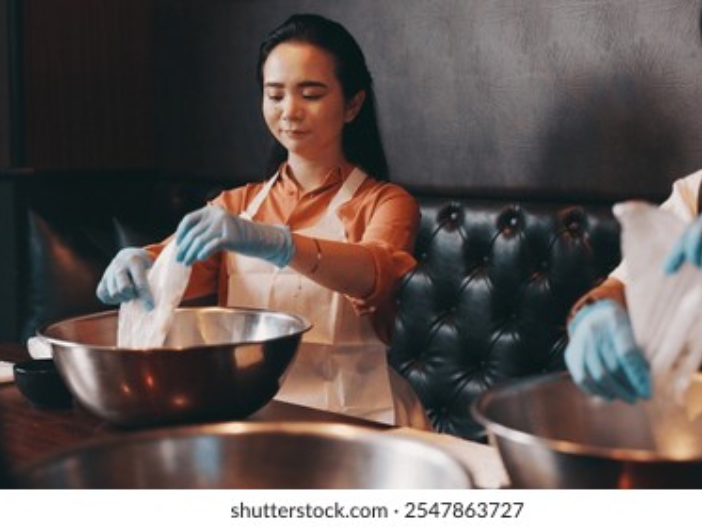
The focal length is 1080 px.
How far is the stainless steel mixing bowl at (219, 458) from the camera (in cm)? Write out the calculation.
Edge pixels: (22, 469), (467, 469)
True size ≈ 34.9 cm
Size in the image = 467 - 22 = 445 px
Distance = focal length · true size / size in the image = 1080 · 34.9 / 445 = 84.7 cm
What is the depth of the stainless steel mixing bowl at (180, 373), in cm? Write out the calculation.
Edge pixels: (40, 334), (308, 325)
True size ≈ 29.0 cm
Size in the image = √((308 - 40)² + (334 - 325)²) = 268 px
Distance = focal length · true size / size in the image = 1080 · 29.0 / 268 = 116.9 cm
